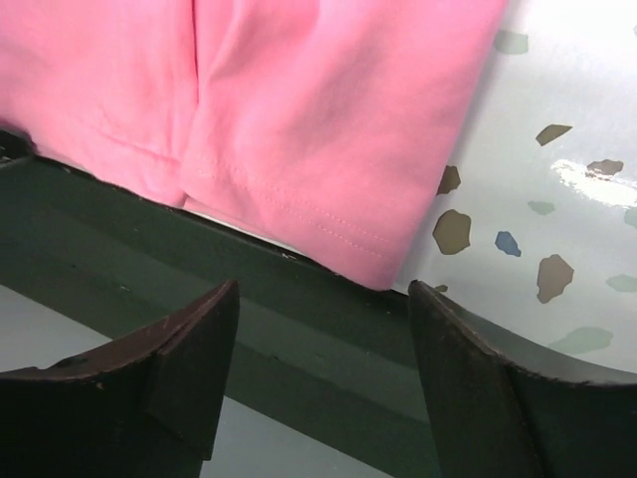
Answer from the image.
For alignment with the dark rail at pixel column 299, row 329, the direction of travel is left.
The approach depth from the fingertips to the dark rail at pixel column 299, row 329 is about 0.012 m.
